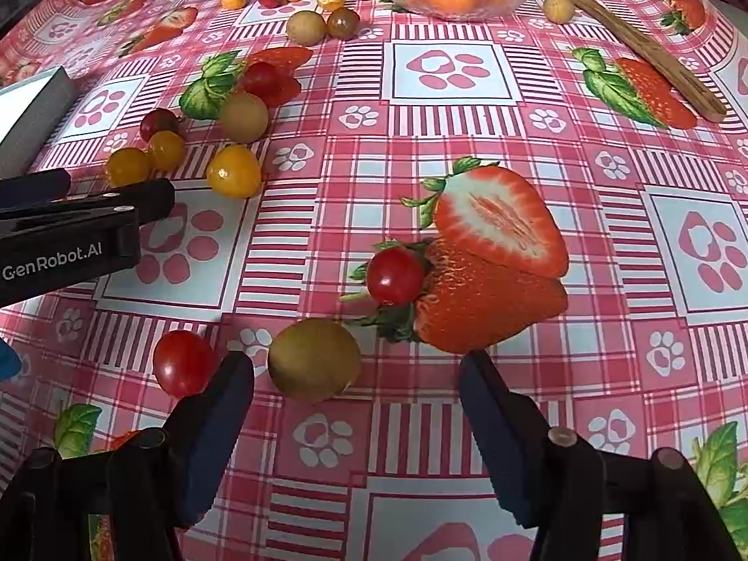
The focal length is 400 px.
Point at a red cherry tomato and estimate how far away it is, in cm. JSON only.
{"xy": [395, 274], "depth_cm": 13.0}
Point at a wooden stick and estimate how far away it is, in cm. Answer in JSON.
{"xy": [649, 45], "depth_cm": 20.4}
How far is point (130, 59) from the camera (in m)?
0.282
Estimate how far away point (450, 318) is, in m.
0.134
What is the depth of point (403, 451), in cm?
11.4
